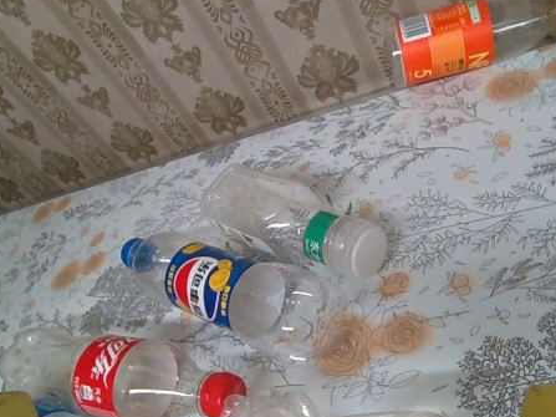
Going by the photo, to move the orange-labelled bottle at pixel x=442, y=37 to where the green-banded bottle at pixel x=295, y=220 is, would you go right or left? left
To reach the blue-labelled bottle at pixel x=233, y=291, does the red-labelled bottle at pixel x=127, y=379 need to go left or right, judging by the image? right
The orange-labelled bottle at pixel x=442, y=37 doesn't move. Which direction in the frame, up or down, does the blue-labelled bottle at pixel x=233, y=291 have to travel to reach it? up
Would advancing the gripper 8 in along its pointing direction carry the fingertips beyond the point level with the orange-labelled bottle at pixel x=442, y=37? Reply YES or NO. NO
vertically in the picture, does the red-labelled bottle at pixel x=127, y=379 go down or up to reach the blue-labelled bottle at pixel x=233, y=291? up
